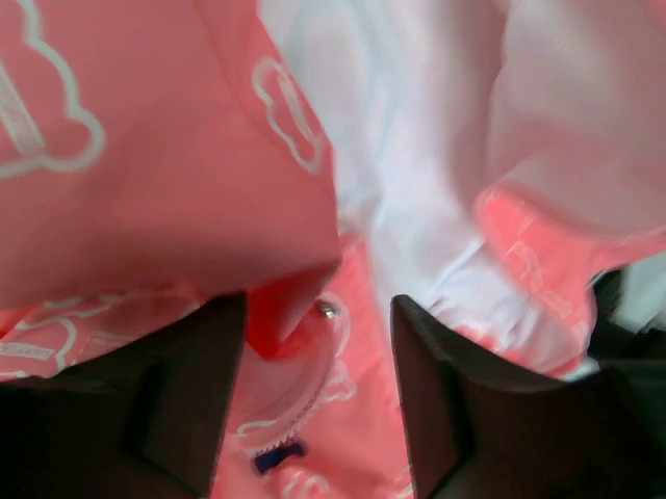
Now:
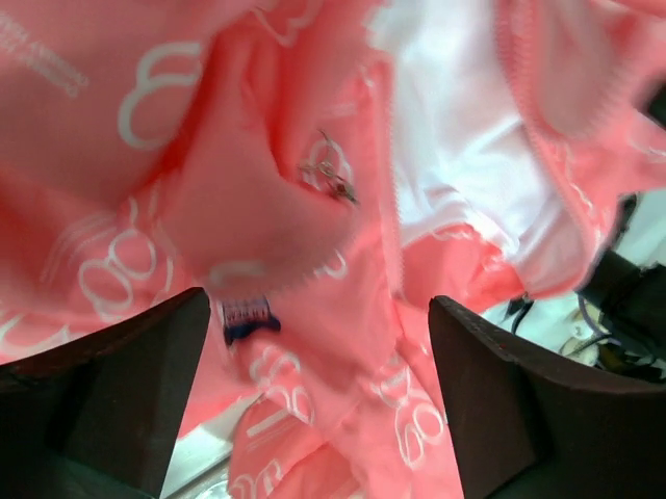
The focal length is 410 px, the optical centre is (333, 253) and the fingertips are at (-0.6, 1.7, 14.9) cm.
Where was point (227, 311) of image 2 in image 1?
[256, 449]
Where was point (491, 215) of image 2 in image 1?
[481, 314]
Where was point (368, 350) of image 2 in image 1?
[385, 462]
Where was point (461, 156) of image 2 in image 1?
[440, 279]
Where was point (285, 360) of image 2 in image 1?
[314, 481]
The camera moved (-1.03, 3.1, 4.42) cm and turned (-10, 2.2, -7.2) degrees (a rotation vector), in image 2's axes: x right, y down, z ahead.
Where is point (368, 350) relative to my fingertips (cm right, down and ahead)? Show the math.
In image 1: (385, 462)
Lens distortion: small
With the camera's turn undone = (385, 462) rotated by (10, -2.2, 7.2) degrees = (346, 382)
Disparity in y = 382 - 350 = 32 px
Pixels from centre = 382 - 253 = 129 px
Depth = (focal length × move down - pixels from centre × move ahead) / disparity = (410 × 3.1 - 129 × 4.42) / 32 = (1271 - 570.18) / 32 = 700.82 / 32 = 21.9 cm
Right of the camera = (x - centre x) × depth / focal length = (368 - 333) × 21.9 / 410 = 1.9 cm
Down from the camera = (y - centre y) × depth / focal length = (350 - 253) × 21.9 / 410 = 5.2 cm
Offset = (right, down, depth) - fingertips = (1.9, 5.2, 21.9) - (-0.6, 1.7, 14.9) = (2.5, 3.5, 7.0) cm
Would closing now pinch that exact spot? no
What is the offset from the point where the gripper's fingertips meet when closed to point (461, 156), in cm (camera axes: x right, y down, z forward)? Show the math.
In image 1: (440, 279)
Lens distortion: small
With the camera's turn undone = (440, 279) rotated by (10, -2.2, 7.2) degrees = (424, 220)
Disparity in y = 220 - 156 = 64 px
Pixels from centre = 220 - 253 = -33 px
Depth = (focal length × move down - pixels from centre × move ahead) / disparity = (410 × 3.1 - (-33) × 4.42) / 64 = (1271 - (-145.86)) / 64 = 1416.86 / 64 = 22.1 cm
Right of the camera = (x - centre x) × depth / focal length = (461 - 333) × 22.1 / 410 = 6.9 cm
Down from the camera = (y - centre y) × depth / focal length = (156 - 253) × 22.1 / 410 = -5.2 cm
Offset = (right, down, depth) - fingertips = (6.9, -5.2, 22.1) - (-0.6, 1.7, 14.9) = (7.5, -6.9, 7.2) cm
Would closing now pinch that exact spot? no
